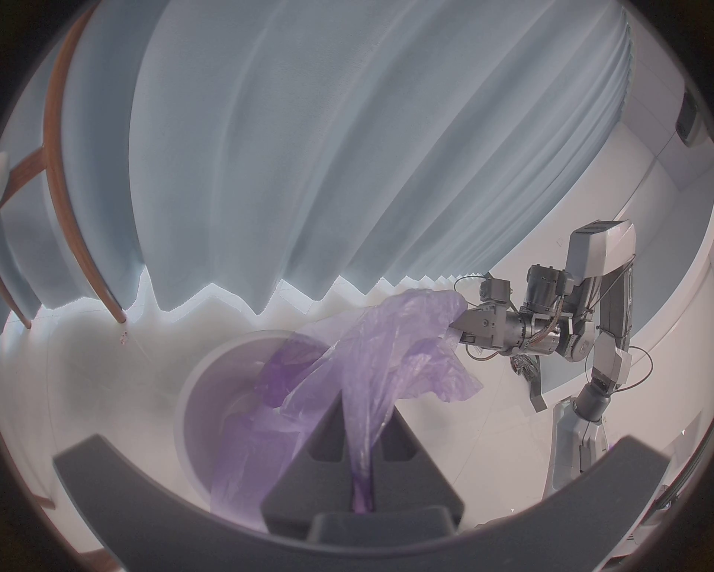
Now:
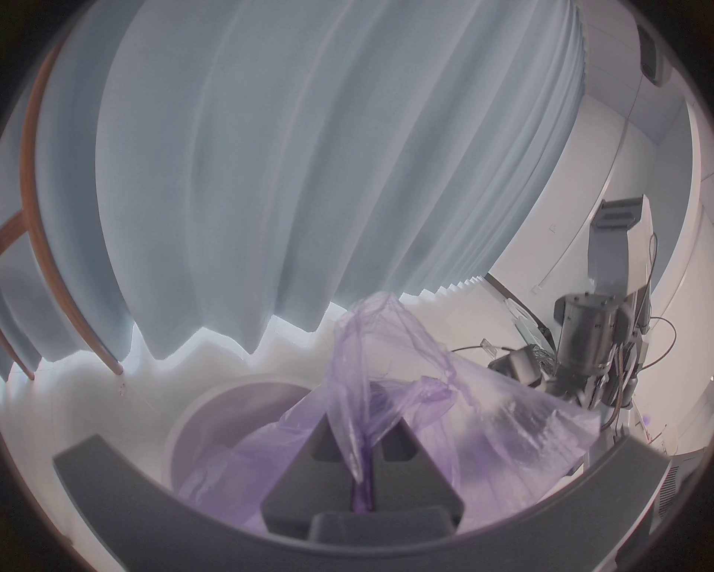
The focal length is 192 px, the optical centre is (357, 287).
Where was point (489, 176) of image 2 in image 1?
[510, 178]
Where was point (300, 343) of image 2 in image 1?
[303, 309]
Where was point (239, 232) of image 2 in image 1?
[268, 195]
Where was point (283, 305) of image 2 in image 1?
[293, 272]
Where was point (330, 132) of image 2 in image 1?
[370, 113]
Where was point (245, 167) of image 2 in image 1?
[284, 134]
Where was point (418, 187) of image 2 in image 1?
[441, 177]
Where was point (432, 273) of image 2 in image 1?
[437, 260]
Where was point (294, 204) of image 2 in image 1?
[323, 176]
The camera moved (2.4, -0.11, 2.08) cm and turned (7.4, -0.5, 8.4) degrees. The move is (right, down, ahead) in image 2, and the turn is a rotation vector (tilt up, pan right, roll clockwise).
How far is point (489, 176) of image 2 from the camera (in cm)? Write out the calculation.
Same point in image 1: (510, 178)
Lens distortion: too large to triangulate
Depth by eye ~ 57.2 cm
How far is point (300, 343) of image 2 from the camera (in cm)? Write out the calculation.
Same point in image 1: (303, 309)
Lens distortion: small
Corrected for the turn = (303, 309) rotated by (-7.4, 0.5, -8.4) degrees = (309, 342)
Disparity in x = 309 - 300 = 9 px, too small to triangulate
Depth by eye ~ 53.5 cm
